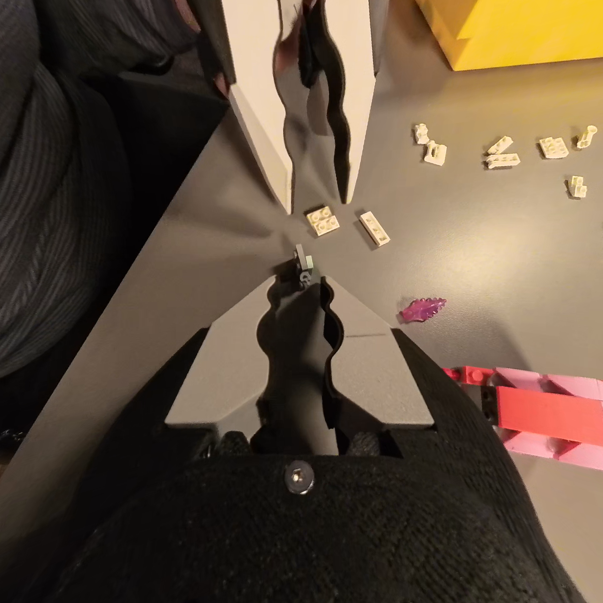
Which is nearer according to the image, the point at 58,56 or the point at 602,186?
the point at 602,186

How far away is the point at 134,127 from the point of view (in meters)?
0.260

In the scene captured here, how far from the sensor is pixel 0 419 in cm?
23.8

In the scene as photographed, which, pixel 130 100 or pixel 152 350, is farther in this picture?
pixel 130 100

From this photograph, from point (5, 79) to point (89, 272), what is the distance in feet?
0.410

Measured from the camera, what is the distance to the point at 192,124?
272mm

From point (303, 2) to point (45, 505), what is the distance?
0.927ft

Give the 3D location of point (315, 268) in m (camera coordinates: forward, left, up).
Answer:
(0.160, -0.009, 0.021)

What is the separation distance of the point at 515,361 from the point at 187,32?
1.060ft

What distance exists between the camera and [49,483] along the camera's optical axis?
11.9 centimetres

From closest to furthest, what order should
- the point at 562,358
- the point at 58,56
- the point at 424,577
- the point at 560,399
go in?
the point at 424,577, the point at 560,399, the point at 562,358, the point at 58,56

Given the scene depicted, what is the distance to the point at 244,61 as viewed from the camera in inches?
4.49

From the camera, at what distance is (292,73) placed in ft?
0.691

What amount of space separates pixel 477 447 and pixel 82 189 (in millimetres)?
286

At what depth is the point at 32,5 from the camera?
6.31 inches

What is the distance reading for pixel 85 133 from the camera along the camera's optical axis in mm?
209

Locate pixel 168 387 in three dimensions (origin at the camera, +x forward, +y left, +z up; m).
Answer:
(0.073, 0.039, -0.025)

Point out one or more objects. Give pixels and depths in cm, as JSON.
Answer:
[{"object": "yellow box", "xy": [518, 29], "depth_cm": 19.4}]
